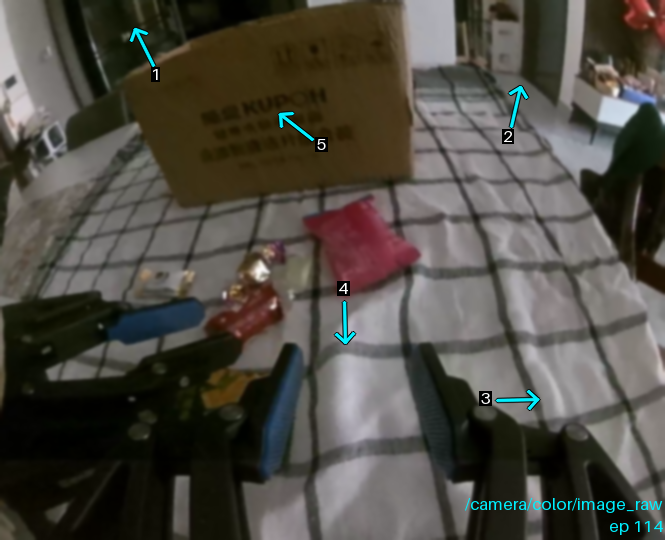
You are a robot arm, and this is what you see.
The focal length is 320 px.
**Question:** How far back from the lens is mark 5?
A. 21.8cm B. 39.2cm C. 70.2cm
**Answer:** A

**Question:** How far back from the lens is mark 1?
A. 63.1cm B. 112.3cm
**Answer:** B

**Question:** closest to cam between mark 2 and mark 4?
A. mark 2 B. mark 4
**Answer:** B

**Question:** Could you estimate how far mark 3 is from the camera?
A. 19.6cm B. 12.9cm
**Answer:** B

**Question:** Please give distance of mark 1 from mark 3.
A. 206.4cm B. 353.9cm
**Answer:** A

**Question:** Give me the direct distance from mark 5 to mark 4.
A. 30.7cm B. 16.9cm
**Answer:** B

